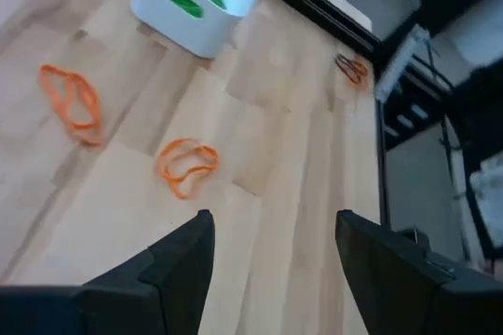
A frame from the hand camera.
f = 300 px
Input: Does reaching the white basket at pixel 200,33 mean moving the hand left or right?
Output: The answer is left.
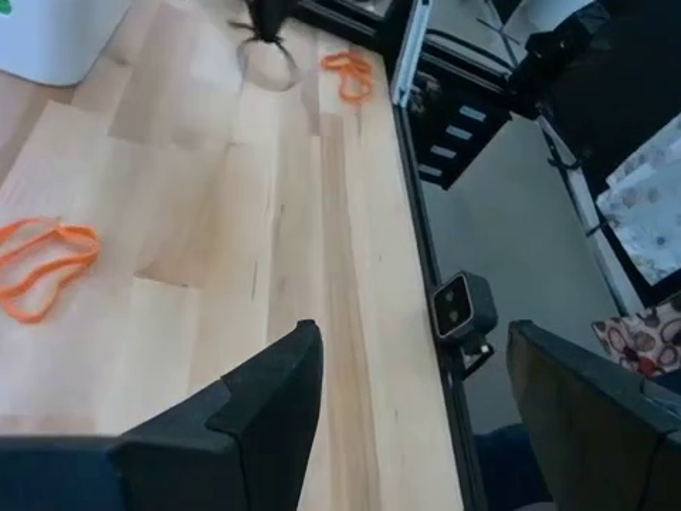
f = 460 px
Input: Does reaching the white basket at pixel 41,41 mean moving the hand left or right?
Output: The answer is left.
